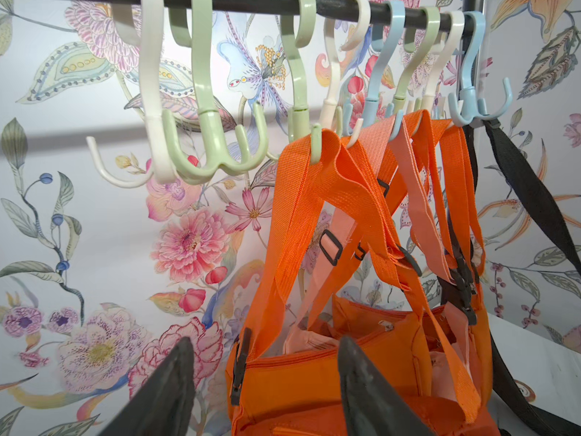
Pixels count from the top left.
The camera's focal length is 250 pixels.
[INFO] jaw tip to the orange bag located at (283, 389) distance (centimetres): 31
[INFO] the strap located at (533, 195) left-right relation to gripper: right
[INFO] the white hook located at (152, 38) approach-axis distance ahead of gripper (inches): 4
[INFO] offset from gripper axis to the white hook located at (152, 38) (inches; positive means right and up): [-3, 4]
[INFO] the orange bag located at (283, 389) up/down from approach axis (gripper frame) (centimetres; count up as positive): -27
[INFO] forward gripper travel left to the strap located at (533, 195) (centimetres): 21
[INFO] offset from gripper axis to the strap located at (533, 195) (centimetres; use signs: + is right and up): [32, -3]
